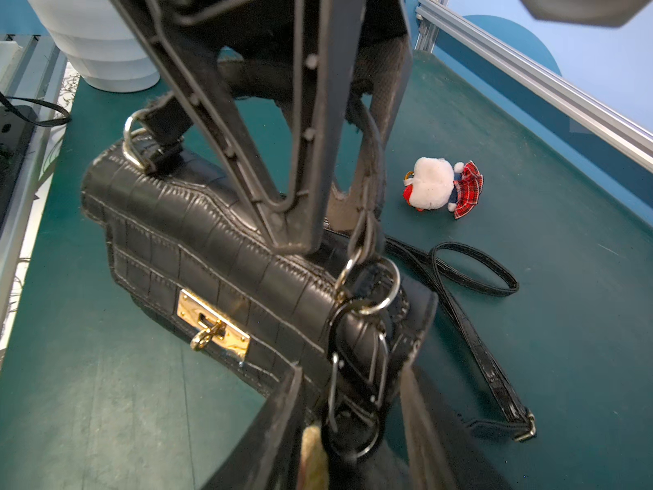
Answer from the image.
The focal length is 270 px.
A speaker who always confuses left and right asks for 'the left one' of the black carabiner near <355, 394> and the thin strap near <465, 331> in this picture. Which do they actually want, the black carabiner near <355, 394> or the thin strap near <465, 331>?
the thin strap

Which way could the black carabiner near <355, 394> slide in the image and risk hitting the red plaid skirt near <468, 190>, right or left?
right

Towing the black carabiner near <355, 394> and the thin strap near <465, 331> away from the lens together, is the thin strap near <465, 331> the trailing one?
no

For the thin strap near <465, 331> and the black carabiner near <355, 394> to be equally far from the camera by moving only the thin strap near <465, 331>, should the thin strap near <465, 331> go away from the camera or toward the camera?
toward the camera

